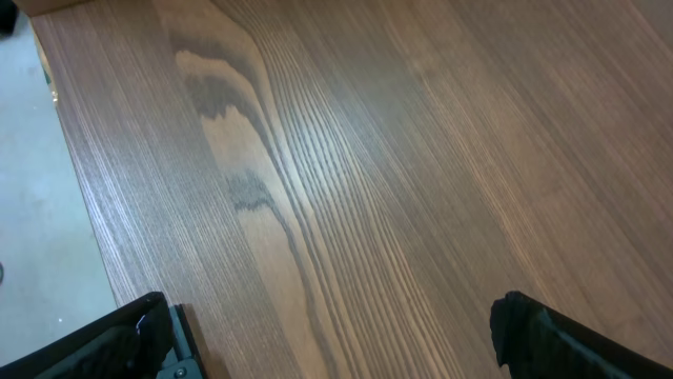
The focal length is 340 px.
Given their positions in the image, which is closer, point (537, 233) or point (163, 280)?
point (163, 280)

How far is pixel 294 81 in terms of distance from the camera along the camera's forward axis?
17.04 inches

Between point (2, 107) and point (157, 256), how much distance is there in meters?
0.26

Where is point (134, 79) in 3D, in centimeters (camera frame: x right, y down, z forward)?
(-25.1, -13.6, 41.6)

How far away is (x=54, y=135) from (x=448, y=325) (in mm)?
494

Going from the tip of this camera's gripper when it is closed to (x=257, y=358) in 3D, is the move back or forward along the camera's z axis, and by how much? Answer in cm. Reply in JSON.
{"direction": "forward", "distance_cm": 24.8}

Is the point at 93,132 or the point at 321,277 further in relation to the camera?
the point at 93,132

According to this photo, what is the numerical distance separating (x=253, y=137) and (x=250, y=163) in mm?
33

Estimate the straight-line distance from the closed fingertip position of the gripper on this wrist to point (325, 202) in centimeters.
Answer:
29.9

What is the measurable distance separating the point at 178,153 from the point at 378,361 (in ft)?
1.05

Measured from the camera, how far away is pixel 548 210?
1.357 feet

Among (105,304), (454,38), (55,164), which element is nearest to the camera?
(105,304)

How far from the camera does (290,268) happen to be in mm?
370

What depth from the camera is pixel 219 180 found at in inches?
15.36

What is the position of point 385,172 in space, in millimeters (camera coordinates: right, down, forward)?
(56, -22, 409)

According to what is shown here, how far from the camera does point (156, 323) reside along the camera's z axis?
0.09 meters

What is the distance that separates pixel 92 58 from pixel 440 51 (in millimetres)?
448

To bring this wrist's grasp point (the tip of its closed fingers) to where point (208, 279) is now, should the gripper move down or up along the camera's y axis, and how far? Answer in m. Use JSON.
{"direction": "down", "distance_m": 0.060}

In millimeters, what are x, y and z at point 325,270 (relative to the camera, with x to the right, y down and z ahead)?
(-14, 87, 372)

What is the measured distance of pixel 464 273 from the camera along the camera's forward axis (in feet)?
1.26

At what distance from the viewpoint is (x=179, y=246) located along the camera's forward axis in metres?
0.37

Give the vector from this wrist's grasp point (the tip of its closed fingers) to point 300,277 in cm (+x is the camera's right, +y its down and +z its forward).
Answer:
(-4.0, 6.0, 27.3)

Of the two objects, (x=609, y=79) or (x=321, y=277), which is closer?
(x=321, y=277)

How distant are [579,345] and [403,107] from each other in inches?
15.54

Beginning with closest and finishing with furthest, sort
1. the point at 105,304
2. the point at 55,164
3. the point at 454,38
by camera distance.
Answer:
the point at 105,304 < the point at 55,164 < the point at 454,38

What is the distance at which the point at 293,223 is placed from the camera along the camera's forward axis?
38.3 cm

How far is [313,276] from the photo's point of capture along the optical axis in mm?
370
